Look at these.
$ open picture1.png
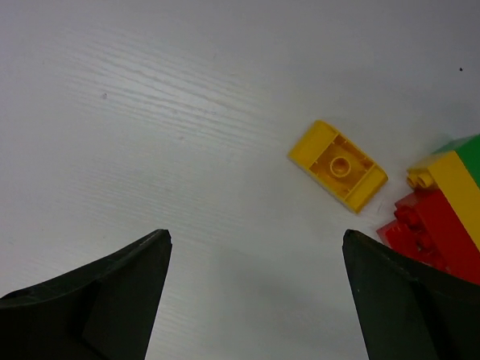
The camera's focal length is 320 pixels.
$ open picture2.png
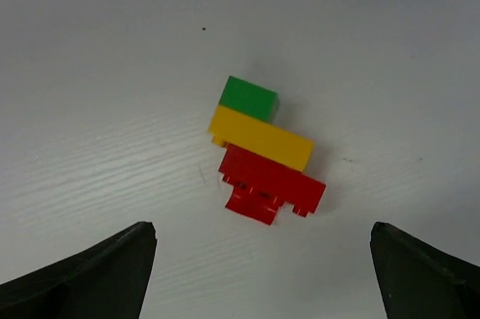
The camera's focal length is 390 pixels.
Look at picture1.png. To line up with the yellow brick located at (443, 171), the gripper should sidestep right.
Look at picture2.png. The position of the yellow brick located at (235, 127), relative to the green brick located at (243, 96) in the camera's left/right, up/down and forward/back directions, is 0.5 cm left, 1.9 cm down and 0.1 cm forward.
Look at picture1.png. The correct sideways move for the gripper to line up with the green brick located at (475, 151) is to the right.
